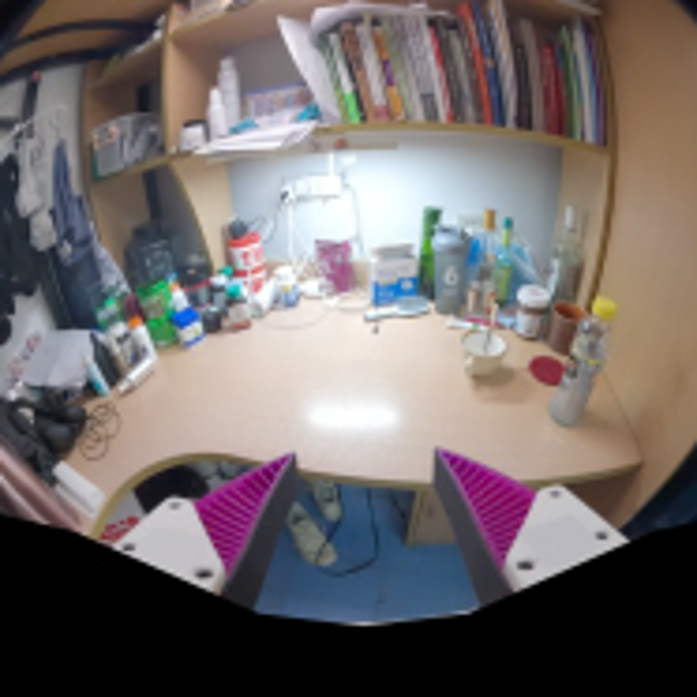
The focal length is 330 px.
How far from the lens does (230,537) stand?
8.4 centimetres

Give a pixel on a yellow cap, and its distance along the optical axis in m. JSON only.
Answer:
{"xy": [605, 309], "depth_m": 0.361}

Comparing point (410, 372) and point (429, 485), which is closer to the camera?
point (429, 485)

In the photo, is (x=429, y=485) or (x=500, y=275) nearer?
(x=429, y=485)

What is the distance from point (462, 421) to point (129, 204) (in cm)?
114.5

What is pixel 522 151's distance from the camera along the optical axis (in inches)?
30.13

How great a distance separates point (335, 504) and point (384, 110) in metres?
1.28

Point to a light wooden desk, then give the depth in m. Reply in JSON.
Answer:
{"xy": [339, 406], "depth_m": 0.597}

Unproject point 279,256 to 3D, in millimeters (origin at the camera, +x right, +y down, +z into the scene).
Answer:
(-253, -328, 1132)

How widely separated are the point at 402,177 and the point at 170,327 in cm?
80.5

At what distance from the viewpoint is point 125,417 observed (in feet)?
1.89

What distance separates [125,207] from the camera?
2.653 ft

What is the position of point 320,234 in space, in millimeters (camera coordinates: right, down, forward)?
(-99, -387, 1066)

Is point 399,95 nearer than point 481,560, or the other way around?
point 481,560

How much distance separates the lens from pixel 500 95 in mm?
448

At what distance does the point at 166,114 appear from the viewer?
54.5cm

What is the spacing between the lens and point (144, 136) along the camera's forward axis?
644 mm

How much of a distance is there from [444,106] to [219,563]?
0.73 meters

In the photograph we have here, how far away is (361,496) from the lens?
4.210 ft
